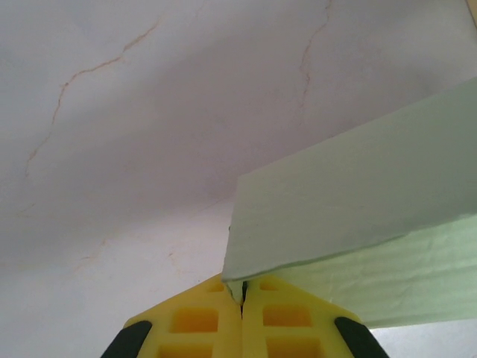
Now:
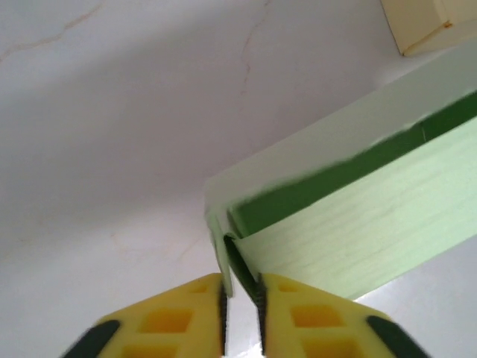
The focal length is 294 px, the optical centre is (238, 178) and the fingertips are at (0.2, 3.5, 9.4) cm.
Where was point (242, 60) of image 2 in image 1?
[301, 70]
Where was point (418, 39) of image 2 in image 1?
out of view
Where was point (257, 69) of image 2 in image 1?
[317, 78]
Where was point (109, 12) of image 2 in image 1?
[165, 28]
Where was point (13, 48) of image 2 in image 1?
[78, 73]
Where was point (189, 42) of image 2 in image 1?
[244, 51]
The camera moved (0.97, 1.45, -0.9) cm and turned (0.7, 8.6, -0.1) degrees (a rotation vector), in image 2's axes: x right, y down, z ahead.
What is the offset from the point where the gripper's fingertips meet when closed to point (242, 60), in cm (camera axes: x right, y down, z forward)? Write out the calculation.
Match in image 1: (301, 70)
Lens distortion: small
With the camera's turn undone = (301, 70) rotated by (-0.7, -8.6, 0.1) degrees = (256, 76)
Shift in y = 76 - 60 = 16 px
Pixels from centre = 76 - 178 = -102 px
Depth = (focal length · move down - pixels from centre · move ahead) / shift = (294 · 1.45 - (-102) · (-0.9)) / 16 = (426.3 - 91.8) / 16 = 334.5 / 16 = 20.9 cm
Right of the camera = (x - centre x) · depth / focal length = (242 - 238) · 20.9 / 294 = 0.3 cm
Down from the camera = (y - centre y) · depth / focal length = (60 - 178) · 20.9 / 294 = -8.4 cm
Offset = (right, down, depth) - fingertips = (0.3, -8.4, 20.9) - (0.2, 3.5, 9.4) = (0.1, -11.9, 11.5) cm
Would closing now pinch that exact spot? no
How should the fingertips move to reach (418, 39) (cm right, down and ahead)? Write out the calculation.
Match in image 1: out of view, so can't triangulate
Depth ≈ 21.1 cm
Right of the camera ≈ 13.1 cm
Down from the camera ≈ -10.1 cm
Offset = (right, down, depth) - fingertips = (13.1, -10.1, 21.1) - (0.2, 3.5, 9.4) = (12.9, -13.6, 11.7) cm
Would closing now pinch that exact spot? no
